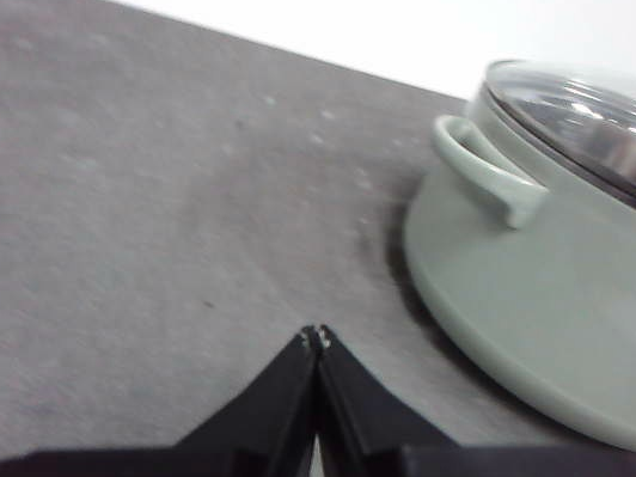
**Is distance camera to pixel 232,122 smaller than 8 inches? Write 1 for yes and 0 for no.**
0

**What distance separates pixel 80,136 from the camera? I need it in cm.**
40.4 centimeters

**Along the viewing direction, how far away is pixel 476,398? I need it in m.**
0.308 meters

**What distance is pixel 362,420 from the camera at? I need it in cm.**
8.6 centimeters

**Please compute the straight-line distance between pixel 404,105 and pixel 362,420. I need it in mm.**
635 millimeters

